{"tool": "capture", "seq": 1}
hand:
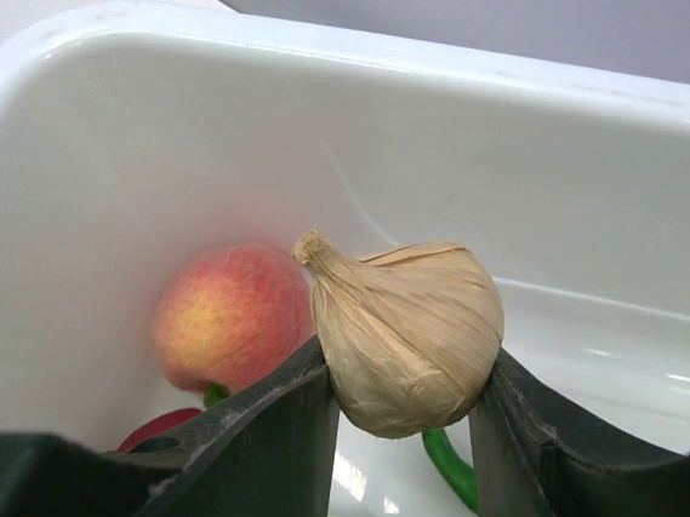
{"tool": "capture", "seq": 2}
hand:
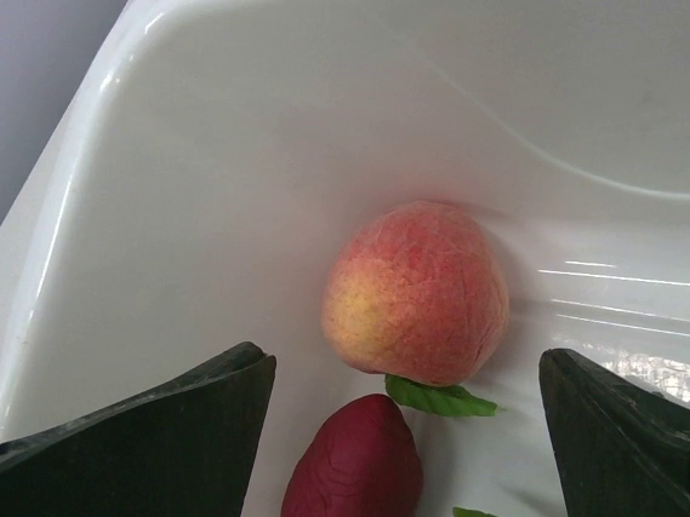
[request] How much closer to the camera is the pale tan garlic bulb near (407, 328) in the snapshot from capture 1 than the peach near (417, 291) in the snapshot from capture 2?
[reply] 6.5cm.
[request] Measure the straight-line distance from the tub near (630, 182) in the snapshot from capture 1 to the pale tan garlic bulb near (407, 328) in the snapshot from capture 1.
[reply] 11.0cm.
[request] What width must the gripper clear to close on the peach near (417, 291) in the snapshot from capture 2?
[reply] 6.7cm.
